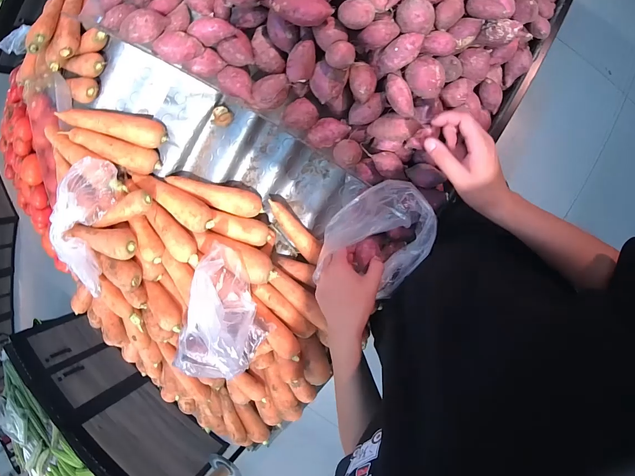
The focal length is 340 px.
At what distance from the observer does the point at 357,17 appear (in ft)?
1.261

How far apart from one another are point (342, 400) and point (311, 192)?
0.359 meters

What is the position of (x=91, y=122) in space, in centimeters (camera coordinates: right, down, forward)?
(-38.1, -18.8, 45.3)

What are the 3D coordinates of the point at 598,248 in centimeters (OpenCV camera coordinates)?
(35.3, 1.7, 32.2)

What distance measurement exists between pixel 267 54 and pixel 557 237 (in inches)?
18.78

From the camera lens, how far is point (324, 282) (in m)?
0.488

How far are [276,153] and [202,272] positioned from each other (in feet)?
0.793

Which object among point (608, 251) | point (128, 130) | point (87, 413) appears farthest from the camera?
point (87, 413)

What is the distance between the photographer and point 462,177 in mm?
382

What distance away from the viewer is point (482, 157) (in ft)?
1.196

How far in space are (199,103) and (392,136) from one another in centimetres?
31.6

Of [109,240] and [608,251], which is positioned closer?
[608,251]

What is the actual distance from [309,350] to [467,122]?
1.651ft

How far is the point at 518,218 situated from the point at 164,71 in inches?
22.48

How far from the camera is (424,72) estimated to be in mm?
419

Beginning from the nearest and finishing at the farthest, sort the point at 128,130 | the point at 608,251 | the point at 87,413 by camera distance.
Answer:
the point at 608,251 → the point at 128,130 → the point at 87,413

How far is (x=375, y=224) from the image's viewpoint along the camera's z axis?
1.656ft

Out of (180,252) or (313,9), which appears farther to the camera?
(180,252)

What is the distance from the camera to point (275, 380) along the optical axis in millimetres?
676

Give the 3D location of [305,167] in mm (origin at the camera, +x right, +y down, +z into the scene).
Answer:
(-22, -127, 609)

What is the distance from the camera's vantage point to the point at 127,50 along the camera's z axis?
0.447m

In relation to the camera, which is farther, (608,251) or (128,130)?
(128,130)

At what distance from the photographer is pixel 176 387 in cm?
68.9
